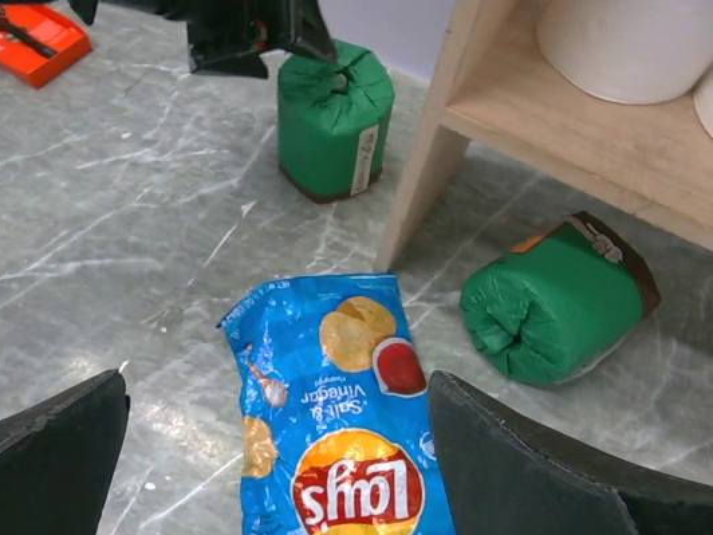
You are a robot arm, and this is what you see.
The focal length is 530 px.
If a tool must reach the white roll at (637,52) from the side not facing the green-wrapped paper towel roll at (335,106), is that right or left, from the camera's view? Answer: right
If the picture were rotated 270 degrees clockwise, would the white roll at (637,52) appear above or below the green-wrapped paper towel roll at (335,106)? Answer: above
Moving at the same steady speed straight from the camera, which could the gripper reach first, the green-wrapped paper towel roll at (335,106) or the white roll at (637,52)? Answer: the white roll
